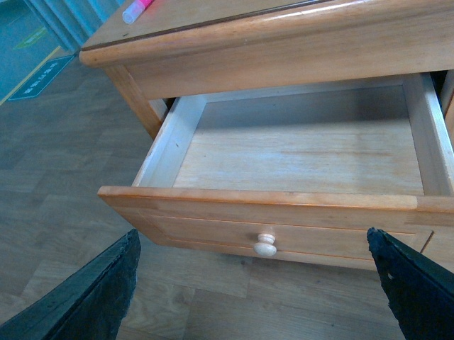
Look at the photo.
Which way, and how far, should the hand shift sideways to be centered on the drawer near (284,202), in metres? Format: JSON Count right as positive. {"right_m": 0.040}
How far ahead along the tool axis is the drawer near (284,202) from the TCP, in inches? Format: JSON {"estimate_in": 4.8}
